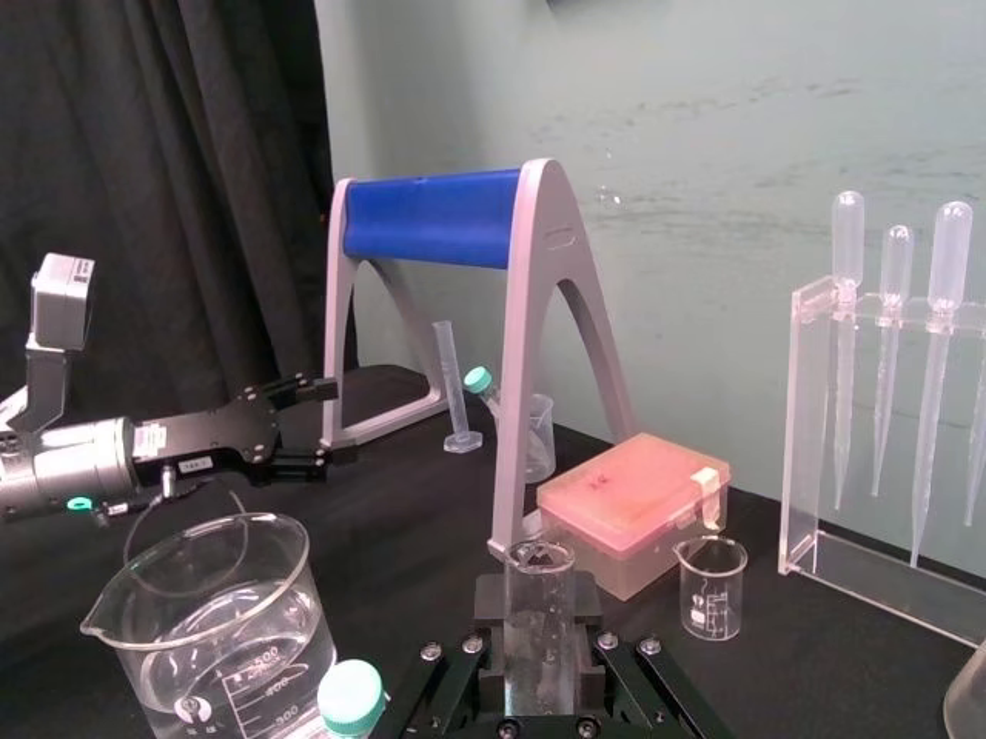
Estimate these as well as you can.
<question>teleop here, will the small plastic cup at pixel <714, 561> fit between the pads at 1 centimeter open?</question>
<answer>no</answer>
